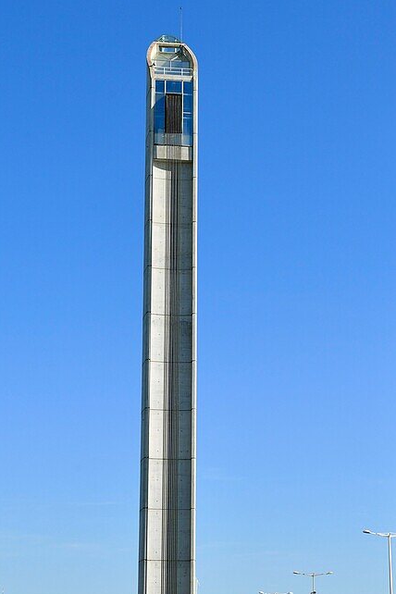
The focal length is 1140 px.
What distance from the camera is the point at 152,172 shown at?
72301 millimetres

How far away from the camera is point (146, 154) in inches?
2951

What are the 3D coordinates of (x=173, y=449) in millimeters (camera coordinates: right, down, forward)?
(-1477, 9131, 67859)

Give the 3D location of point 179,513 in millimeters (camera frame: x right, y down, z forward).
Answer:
(-1076, 12835, 66698)

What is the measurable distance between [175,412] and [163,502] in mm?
5517

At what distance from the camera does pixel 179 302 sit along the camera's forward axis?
232ft

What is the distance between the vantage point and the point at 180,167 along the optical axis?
239 feet

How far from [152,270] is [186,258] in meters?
2.31

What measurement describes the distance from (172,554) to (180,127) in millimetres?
27035

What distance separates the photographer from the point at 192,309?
70109 mm

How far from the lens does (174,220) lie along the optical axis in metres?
72.1

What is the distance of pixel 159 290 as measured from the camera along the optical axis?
2775 inches

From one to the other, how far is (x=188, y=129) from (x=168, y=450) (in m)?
20.7

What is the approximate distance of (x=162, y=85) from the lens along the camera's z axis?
245 feet

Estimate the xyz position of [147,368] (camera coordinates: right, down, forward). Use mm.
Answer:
(-3066, 4361, 69052)

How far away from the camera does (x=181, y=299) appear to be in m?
70.7

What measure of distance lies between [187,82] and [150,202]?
8676 mm

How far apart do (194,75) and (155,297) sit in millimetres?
15428
